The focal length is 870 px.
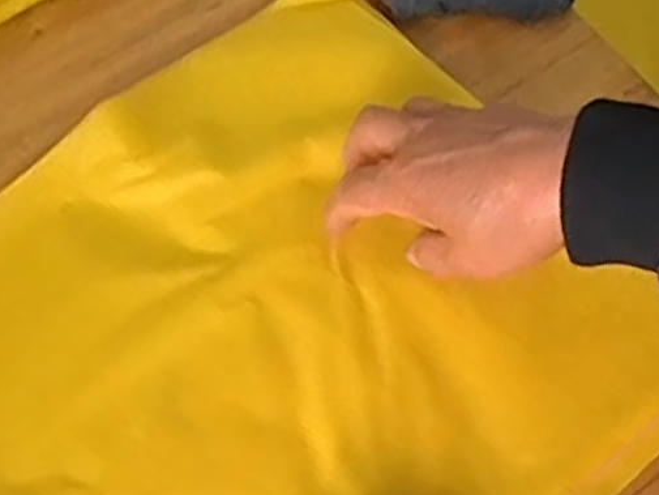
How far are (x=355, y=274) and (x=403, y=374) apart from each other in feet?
0.187

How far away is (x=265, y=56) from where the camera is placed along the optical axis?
48.5 cm

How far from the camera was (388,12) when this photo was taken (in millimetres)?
497

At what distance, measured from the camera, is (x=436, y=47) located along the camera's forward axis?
0.490 metres

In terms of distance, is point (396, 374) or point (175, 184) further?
point (175, 184)

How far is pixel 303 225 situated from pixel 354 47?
0.108 meters

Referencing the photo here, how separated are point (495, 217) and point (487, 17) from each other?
7.26 inches

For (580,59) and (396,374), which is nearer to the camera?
(396,374)

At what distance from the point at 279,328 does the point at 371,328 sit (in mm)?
44

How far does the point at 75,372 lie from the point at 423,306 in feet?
0.541

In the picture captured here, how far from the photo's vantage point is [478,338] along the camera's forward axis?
406mm

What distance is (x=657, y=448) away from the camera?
0.376 m

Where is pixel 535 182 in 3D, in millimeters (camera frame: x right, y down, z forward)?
(80, -25, 333)

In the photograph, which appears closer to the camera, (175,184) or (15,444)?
(15,444)

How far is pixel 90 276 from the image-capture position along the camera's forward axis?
1.444 ft

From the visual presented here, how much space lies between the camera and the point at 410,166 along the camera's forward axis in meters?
0.374

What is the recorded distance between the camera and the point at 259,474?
39.2 cm

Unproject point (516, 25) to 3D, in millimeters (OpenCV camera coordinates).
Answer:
(104, -122, 489)

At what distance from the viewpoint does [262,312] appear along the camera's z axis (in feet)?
1.399

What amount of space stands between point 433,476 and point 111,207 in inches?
8.18

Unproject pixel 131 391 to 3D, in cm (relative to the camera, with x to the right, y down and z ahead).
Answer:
(-9.1, 6.7, 41.4)
